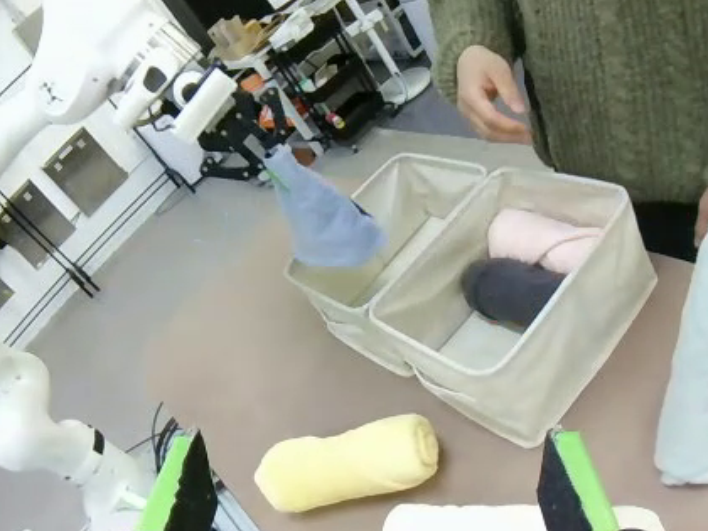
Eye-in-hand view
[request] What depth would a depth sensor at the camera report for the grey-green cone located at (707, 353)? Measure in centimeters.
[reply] 49.1 centimetres
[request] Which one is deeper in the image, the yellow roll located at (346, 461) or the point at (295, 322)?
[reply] the point at (295, 322)
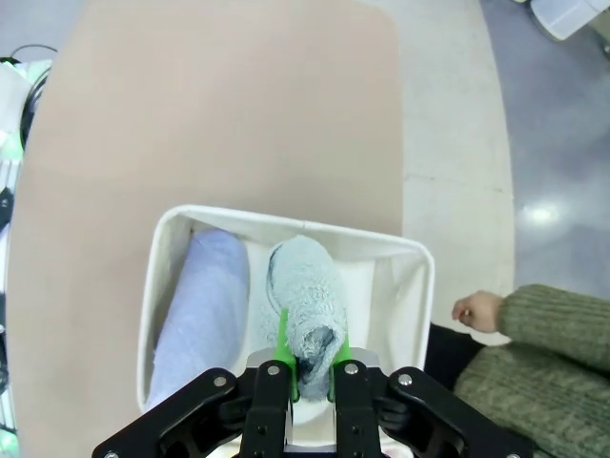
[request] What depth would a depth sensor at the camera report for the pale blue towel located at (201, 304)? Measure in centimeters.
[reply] 33.3 centimetres
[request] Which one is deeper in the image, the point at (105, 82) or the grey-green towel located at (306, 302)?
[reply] the point at (105, 82)
